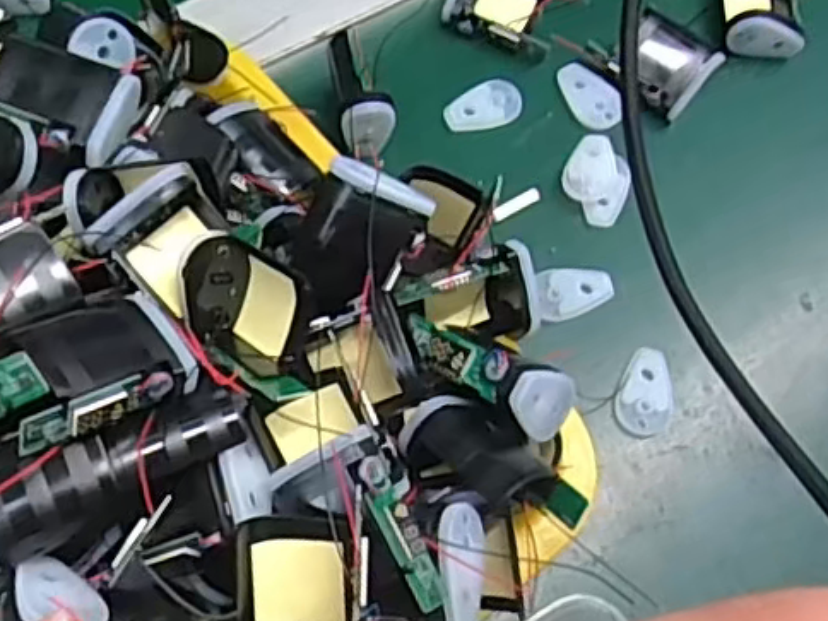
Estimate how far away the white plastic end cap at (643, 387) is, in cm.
37.6
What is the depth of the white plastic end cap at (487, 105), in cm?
42.6
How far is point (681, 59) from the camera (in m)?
0.411
